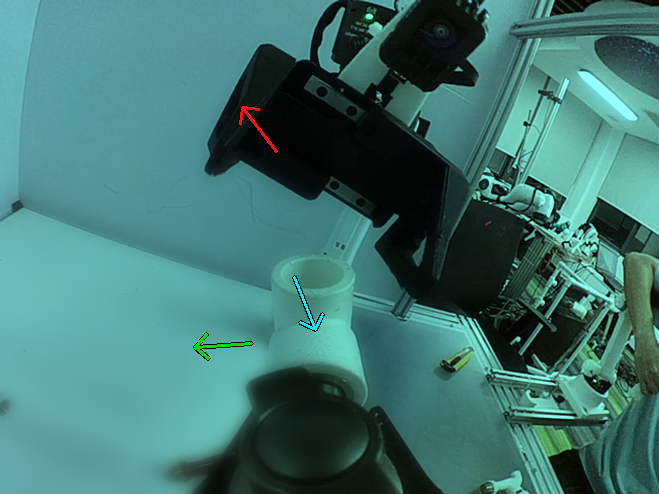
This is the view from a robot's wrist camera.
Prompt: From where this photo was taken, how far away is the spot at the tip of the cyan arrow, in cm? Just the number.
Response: 11.7

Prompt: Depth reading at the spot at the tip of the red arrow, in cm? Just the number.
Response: 12.9

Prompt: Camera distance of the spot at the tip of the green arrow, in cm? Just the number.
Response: 56.1

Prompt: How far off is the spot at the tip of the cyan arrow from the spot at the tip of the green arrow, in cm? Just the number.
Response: 51.7

